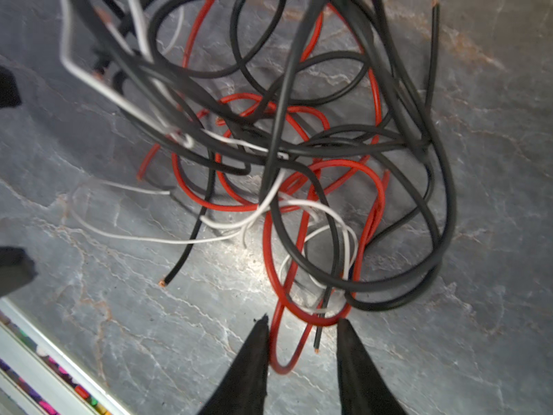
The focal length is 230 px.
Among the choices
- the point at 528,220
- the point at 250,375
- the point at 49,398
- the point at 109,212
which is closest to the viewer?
the point at 250,375

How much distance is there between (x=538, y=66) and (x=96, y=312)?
0.980 ft

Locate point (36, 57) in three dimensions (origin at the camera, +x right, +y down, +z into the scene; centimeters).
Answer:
(-15.6, -9.3, 16.9)

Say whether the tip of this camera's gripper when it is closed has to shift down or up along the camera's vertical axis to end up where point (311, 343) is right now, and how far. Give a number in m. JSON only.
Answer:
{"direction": "down", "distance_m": 0.030}

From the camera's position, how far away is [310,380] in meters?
0.15

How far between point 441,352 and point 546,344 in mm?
55

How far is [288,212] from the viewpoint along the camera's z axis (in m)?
0.14

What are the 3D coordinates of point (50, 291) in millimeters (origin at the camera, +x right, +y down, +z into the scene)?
(-155, 54, 184)

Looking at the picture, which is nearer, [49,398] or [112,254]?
[112,254]

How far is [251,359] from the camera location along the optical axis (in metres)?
0.07

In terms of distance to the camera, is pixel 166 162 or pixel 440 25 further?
pixel 166 162

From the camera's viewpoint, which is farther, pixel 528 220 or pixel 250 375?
pixel 528 220

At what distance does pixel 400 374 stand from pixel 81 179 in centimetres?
23.3

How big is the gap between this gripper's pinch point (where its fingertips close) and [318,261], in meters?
0.05

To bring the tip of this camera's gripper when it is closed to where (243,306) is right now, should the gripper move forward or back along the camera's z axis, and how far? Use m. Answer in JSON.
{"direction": "forward", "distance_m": 0.056}

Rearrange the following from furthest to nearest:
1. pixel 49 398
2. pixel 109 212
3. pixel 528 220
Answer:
pixel 49 398, pixel 109 212, pixel 528 220

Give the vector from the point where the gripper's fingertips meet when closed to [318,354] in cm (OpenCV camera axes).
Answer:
(1.7, 3.7, 4.8)

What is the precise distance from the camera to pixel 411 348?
0.426 feet

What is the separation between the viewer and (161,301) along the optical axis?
164mm

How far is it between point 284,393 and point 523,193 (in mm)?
176

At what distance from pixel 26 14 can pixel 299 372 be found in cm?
27.8

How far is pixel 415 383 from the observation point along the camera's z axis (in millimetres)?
131

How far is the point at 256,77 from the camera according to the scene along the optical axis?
0.14m

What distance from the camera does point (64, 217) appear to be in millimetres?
175

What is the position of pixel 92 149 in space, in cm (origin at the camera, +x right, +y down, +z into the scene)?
(-11.9, -3.6, 16.6)

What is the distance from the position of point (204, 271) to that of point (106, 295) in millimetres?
74

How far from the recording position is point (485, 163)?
112 mm
